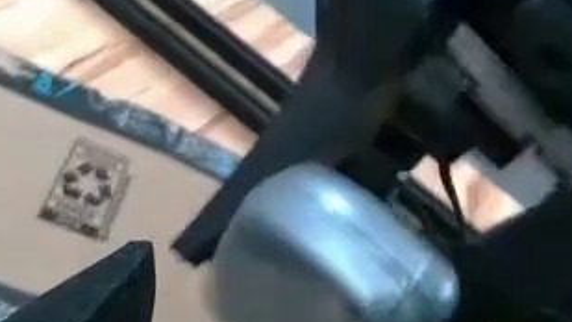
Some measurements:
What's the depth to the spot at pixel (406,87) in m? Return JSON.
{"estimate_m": 0.145}
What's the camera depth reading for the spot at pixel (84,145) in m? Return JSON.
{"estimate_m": 0.304}
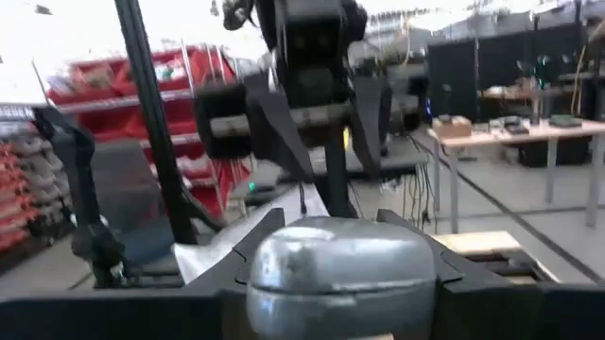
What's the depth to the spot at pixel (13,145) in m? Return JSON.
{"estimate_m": 2.993}
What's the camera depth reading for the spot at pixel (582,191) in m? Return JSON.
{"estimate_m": 2.732}
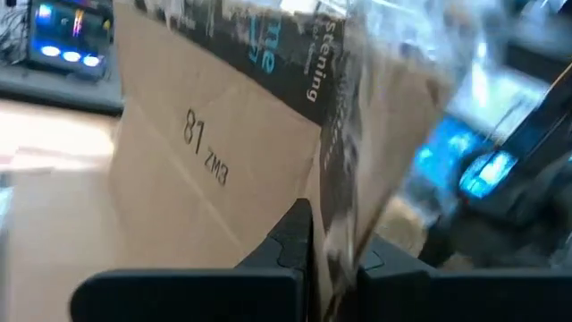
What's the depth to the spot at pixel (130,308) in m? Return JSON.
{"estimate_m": 0.035}
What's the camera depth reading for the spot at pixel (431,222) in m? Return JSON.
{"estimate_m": 0.305}
